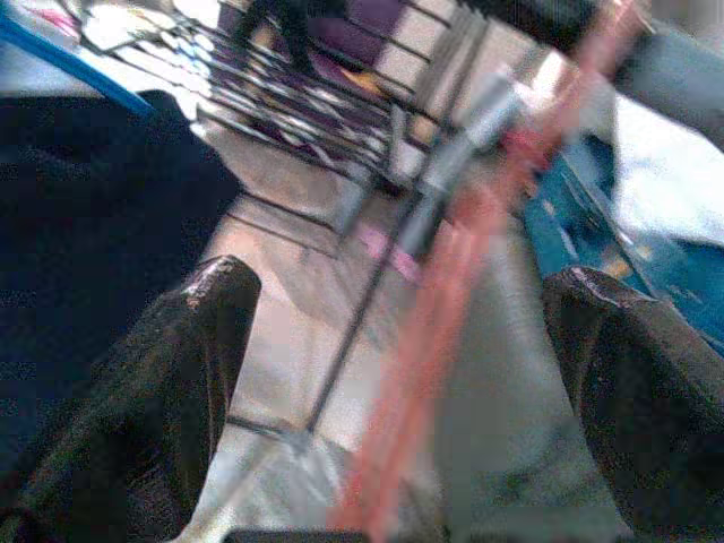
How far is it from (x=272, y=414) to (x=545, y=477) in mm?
554

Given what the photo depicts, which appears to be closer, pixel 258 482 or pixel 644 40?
pixel 644 40

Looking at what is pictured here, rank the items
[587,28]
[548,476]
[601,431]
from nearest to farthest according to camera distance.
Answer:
1. [601,431]
2. [587,28]
3. [548,476]

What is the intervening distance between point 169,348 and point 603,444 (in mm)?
73

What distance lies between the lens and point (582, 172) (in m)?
0.939

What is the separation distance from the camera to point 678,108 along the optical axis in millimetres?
185

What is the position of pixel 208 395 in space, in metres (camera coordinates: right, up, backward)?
(-0.026, -0.021, -0.074)

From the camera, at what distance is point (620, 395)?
0.072m

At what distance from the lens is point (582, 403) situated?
0.085 m

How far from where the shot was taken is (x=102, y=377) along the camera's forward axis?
0.061 metres

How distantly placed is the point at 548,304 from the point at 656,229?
622 mm

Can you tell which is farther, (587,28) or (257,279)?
(587,28)

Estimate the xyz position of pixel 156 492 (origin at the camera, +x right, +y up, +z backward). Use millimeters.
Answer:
(-30, -32, -64)

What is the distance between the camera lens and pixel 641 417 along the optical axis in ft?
0.222

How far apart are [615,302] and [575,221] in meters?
0.910

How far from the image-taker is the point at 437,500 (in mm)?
981

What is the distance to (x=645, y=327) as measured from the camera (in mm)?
67

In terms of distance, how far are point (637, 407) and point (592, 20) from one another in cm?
15.7

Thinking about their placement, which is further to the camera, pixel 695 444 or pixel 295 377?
pixel 295 377

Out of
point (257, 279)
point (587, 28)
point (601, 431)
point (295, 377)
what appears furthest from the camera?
point (295, 377)

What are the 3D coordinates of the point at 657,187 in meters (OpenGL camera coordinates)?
(0.392, 0.107, -0.607)

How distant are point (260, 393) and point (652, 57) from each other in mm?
958

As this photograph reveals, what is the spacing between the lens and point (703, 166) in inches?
23.05
